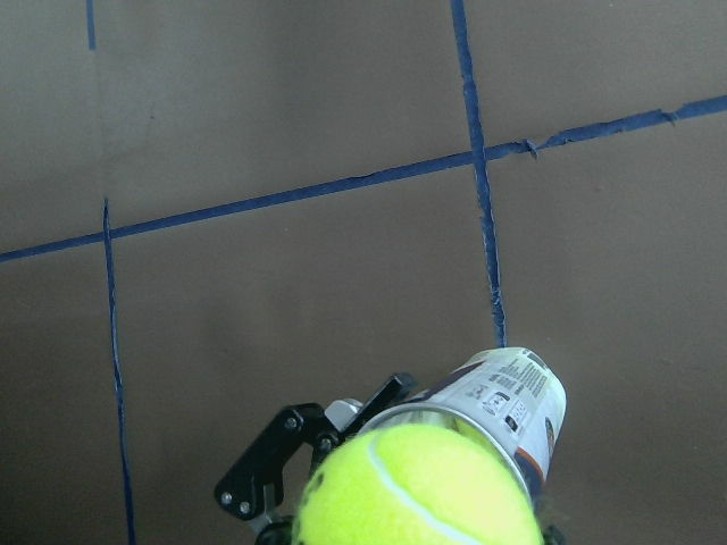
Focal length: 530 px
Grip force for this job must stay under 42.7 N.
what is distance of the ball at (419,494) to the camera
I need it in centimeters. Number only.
14.2
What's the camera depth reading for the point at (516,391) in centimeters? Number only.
26.1
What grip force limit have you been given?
Under 42.7 N
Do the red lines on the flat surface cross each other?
The lines that cross on the surface are blue, not red.
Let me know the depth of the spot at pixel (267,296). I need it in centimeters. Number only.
48.2
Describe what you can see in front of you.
A bright yellow-green tennis ball is close to the camera, with an open labelled can and black gripper parts behind it, above a brownish-grey surface marked with blue lines.
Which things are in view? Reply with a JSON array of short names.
["tennis ball", "labelled can", "black gripper parts", "blue lines", "brownish-grey surface"]
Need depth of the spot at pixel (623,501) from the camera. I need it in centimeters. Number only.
36.3
